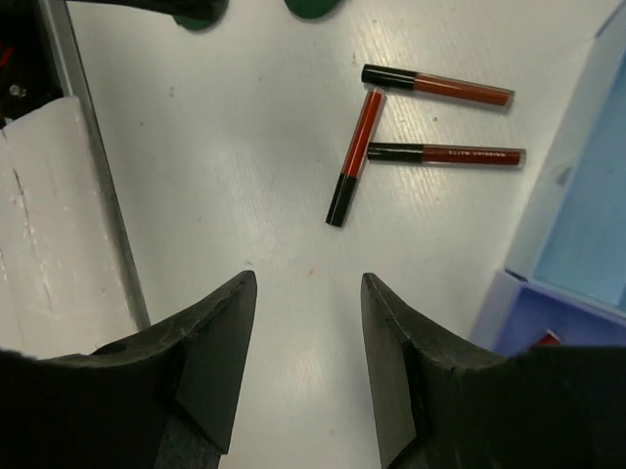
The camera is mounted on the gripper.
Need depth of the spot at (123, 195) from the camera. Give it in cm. 34.4 cm
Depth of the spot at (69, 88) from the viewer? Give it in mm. 355 mm
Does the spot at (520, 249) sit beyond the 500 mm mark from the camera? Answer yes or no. no
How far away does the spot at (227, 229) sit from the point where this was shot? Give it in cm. 31.5 cm
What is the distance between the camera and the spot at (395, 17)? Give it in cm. 27.6 cm
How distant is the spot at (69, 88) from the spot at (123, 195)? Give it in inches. 4.6 in
